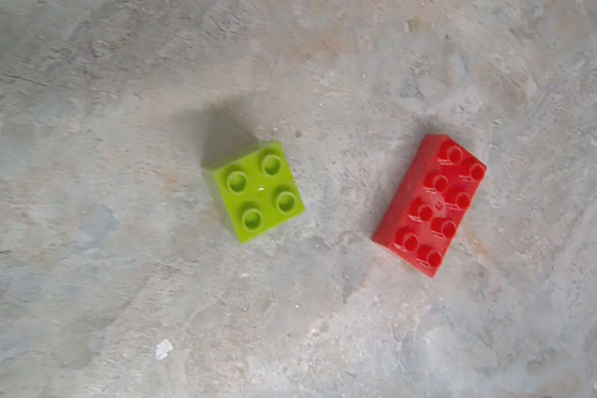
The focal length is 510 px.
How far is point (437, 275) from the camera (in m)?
0.283
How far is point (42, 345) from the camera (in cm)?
22.3
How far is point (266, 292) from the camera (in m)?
0.254
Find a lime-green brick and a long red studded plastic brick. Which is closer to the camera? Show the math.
Lime-green brick: pixel (254, 189), depth ≈ 21.4 cm
Long red studded plastic brick: pixel (428, 208), depth ≈ 25.8 cm
Depths: 21.4 < 25.8
Closer: lime-green brick
